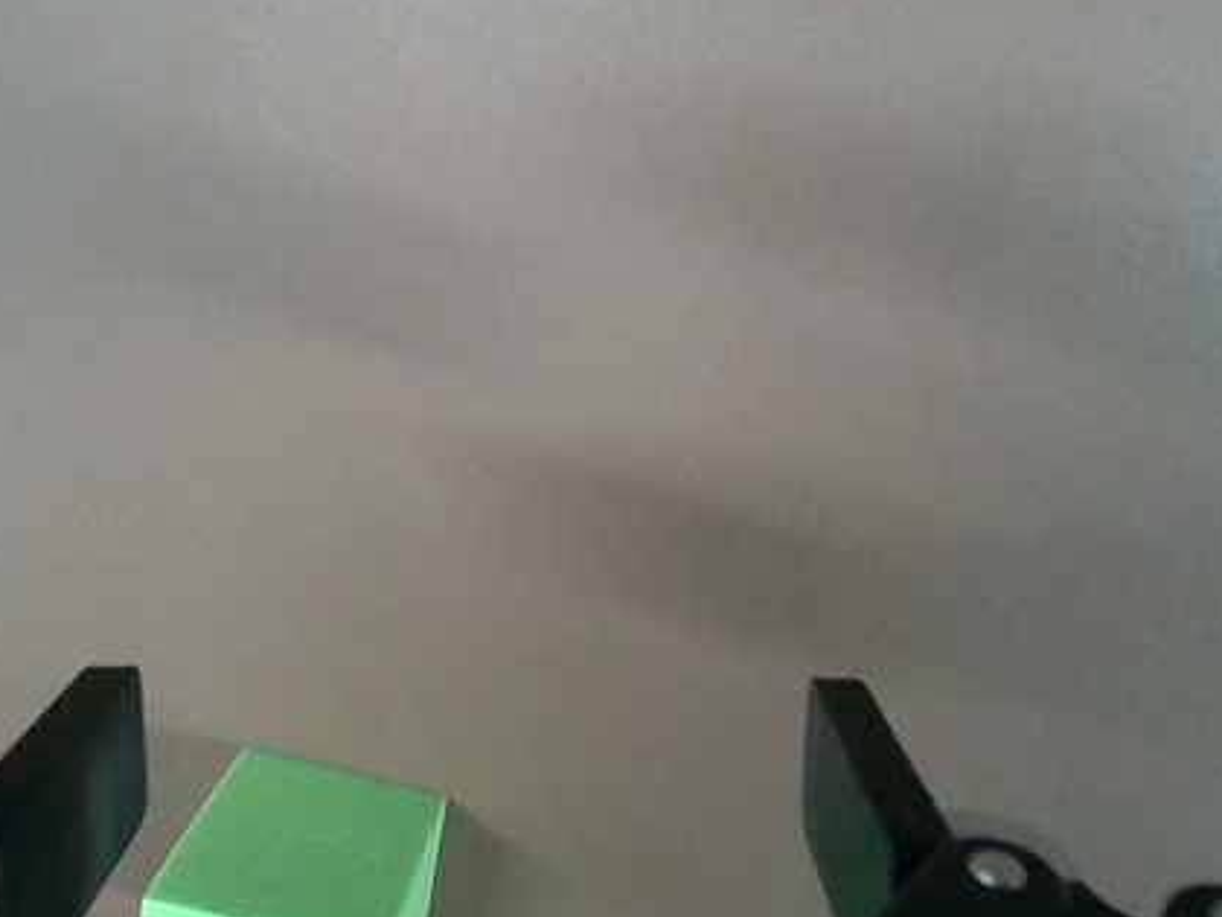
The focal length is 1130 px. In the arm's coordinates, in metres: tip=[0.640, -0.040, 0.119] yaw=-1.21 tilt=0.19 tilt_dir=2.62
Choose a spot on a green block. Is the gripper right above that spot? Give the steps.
Green block: at (295, 889)
Spot straight below the gripper: (576, 453)
Offset right in the picture ≈ -0.067 m
Offset up in the picture ≈ -0.101 m
Picture right, in the arm's axes = (cos(yaw), sin(yaw)) = (cos(-1.21), sin(-1.21)) = (0.353, -0.936)
Picture up, in the arm's axes = (-sin(yaw), cos(yaw)) = (0.936, 0.353)
Move = offset right × picture right + offset up × picture up = -0.067 × (0.353, -0.936) + (-0.101) × (0.936, 0.353) = (-0.118, 0.027) m
New position = tip + move = (0.640, -0.040) + (-0.118, 0.027) = (0.522, -0.013) m
Length of the move = √((-0.118)² + 0.027²) = 0.121 m
Lined up (within 0.02 m)? 0.121 ≥ 0.02, so no
